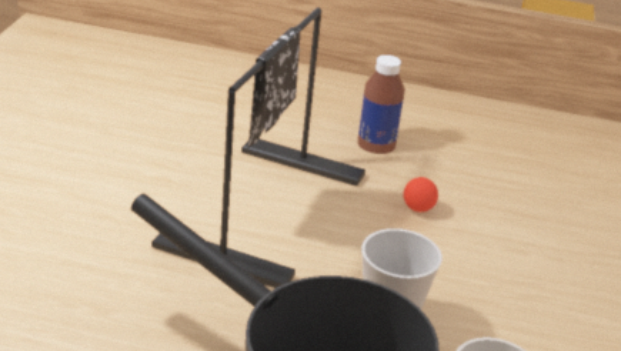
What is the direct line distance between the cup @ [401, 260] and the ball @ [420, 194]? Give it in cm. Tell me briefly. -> Roughly 15.2 cm in a straight line.
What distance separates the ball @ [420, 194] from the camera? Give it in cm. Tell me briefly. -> 118.4 cm from the camera.
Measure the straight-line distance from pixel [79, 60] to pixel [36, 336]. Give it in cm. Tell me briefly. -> That's roughly 59.4 cm.
